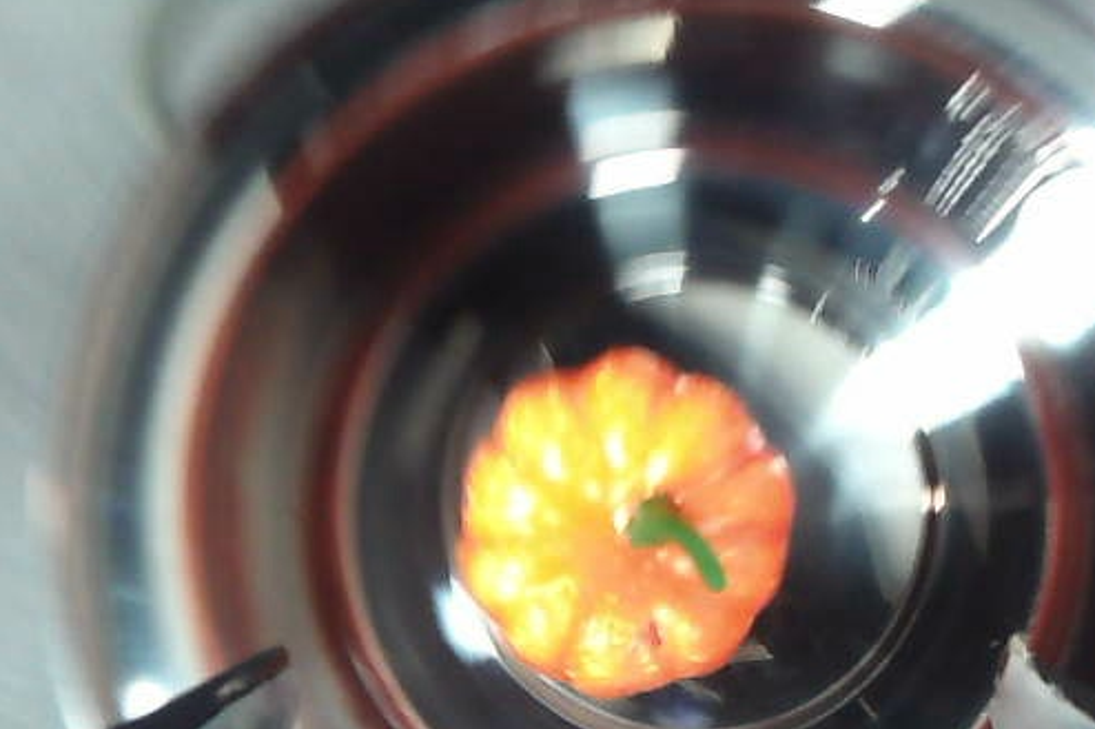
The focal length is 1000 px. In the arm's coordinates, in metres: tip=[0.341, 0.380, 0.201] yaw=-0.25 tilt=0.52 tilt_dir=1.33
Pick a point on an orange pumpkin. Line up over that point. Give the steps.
Orange pumpkin: at (621, 521)
Where the gripper would land: (646, 659)
Error right in the picture: about -0.005 m
Error up in the picture: about 0.029 m
Picture right, in the arm's axes = (cos(yaw), sin(yaw)) = (cos(-0.25), sin(-0.25)) = (0.969, -0.247)
Picture up, in the arm's axes = (-sin(yaw), cos(yaw)) = (0.247, 0.969)
Move = error right * picture right + error up * picture up = -0.005 * (0.969, -0.247) + 0.029 * (0.247, 0.969) = (0.002, 0.029) m
Target = tip + move = (0.341, 0.380) + (0.002, 0.029) = (0.343, 0.409) m
Distance to move = sqrt(0.002^2 + 0.029^2) = 0.029 m
Lined up before the move (within 0.02 m)? 0.029 >= 0.02, so no
